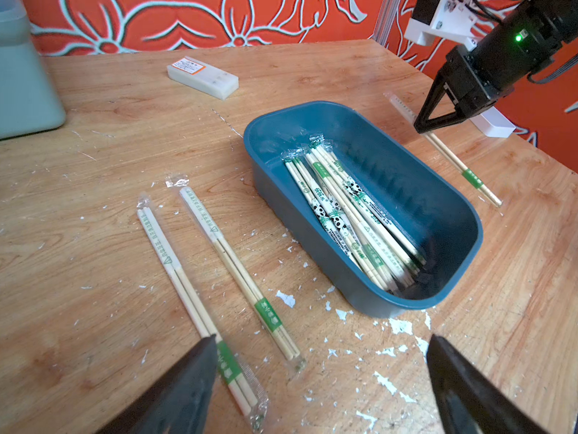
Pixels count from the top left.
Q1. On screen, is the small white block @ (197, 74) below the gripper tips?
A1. no

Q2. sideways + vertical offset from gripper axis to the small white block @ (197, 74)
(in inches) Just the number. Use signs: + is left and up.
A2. 7.6, 3.7

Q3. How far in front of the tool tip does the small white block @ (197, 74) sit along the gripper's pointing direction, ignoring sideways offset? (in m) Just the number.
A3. 0.367

